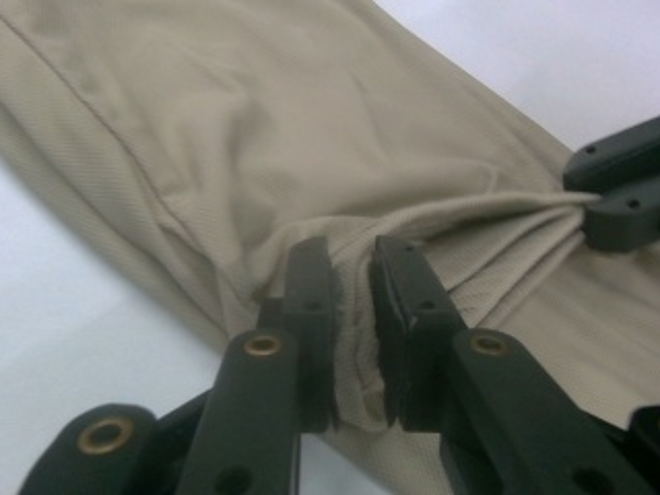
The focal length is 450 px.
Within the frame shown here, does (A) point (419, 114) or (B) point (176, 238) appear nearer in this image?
(B) point (176, 238)

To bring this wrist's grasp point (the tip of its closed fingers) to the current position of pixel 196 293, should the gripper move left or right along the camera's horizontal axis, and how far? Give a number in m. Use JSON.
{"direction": "left", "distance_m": 0.034}

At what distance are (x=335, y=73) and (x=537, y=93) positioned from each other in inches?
4.37

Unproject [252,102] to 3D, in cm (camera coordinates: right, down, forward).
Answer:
(-2.9, -5.3, 16.3)

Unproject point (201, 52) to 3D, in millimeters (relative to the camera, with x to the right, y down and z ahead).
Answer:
(-51, -77, 174)

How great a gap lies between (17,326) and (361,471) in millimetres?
91

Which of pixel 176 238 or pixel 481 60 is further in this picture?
pixel 481 60

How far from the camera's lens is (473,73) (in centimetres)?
22.5

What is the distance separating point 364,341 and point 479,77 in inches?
7.01

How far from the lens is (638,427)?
5.7 centimetres

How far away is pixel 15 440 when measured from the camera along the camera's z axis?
0.095 metres

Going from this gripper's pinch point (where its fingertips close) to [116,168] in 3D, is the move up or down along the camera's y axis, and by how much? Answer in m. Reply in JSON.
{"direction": "up", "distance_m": 0.029}

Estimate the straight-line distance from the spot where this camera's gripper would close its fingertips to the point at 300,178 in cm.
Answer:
4.4

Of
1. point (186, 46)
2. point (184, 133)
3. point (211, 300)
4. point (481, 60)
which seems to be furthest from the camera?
point (481, 60)

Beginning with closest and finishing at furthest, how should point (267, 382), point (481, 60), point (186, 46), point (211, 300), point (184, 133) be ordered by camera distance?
1. point (267, 382)
2. point (211, 300)
3. point (184, 133)
4. point (186, 46)
5. point (481, 60)

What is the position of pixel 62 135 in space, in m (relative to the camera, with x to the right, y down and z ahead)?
(-0.075, -0.032, 0.122)

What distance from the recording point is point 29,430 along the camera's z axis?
97mm

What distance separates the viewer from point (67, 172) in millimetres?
114

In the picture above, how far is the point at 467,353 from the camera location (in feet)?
0.222

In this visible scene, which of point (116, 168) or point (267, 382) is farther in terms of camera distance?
point (116, 168)

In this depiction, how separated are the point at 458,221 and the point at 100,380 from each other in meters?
0.109

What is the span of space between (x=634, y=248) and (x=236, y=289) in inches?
4.31

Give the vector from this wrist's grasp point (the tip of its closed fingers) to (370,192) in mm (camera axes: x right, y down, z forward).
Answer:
(9, -25, 34)

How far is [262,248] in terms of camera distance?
11.4 cm

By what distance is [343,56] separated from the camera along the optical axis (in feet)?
0.647

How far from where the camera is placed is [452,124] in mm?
191

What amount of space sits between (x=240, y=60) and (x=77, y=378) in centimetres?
13.1
